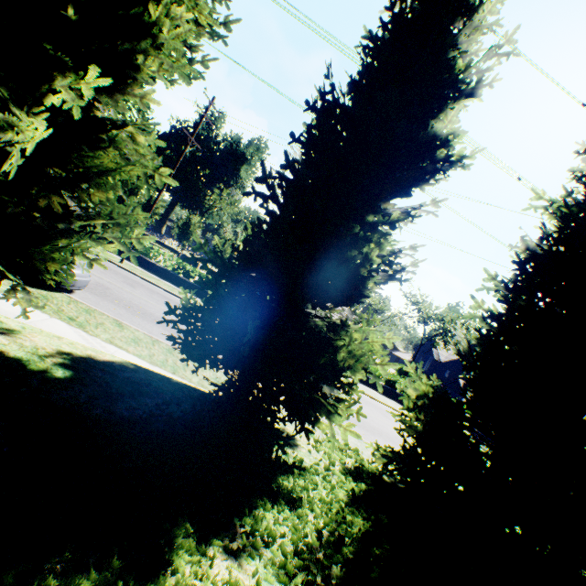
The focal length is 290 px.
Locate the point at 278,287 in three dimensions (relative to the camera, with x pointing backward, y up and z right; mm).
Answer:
(-4715, 81, -228)

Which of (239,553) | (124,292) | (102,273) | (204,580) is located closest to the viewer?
(204,580)

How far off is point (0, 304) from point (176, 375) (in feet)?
13.9

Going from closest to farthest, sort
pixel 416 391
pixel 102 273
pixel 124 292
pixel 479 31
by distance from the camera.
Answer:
pixel 479 31 → pixel 416 391 → pixel 124 292 → pixel 102 273

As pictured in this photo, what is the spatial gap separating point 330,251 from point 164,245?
54140mm

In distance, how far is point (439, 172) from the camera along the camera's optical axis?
198 inches

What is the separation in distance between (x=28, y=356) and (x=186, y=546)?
3447mm

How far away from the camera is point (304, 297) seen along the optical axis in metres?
4.47

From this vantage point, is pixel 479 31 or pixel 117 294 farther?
pixel 117 294

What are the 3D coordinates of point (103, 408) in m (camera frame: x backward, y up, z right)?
(-3.76, -1.48, -2.44)

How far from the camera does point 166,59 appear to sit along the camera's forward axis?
464 cm

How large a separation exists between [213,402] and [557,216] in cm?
788

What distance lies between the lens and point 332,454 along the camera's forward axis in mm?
5449

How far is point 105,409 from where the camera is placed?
12.4 feet

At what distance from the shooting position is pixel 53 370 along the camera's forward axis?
4.02 m

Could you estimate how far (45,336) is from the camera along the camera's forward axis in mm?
4875

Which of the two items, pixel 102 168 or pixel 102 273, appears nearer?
pixel 102 168

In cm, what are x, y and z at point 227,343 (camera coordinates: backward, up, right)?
(-423, -73, -95)

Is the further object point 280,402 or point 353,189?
point 280,402

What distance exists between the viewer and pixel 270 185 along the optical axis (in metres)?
4.45

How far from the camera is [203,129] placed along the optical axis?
74250 millimetres

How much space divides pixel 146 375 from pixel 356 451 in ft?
14.5

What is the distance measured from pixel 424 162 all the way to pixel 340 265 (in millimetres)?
2486
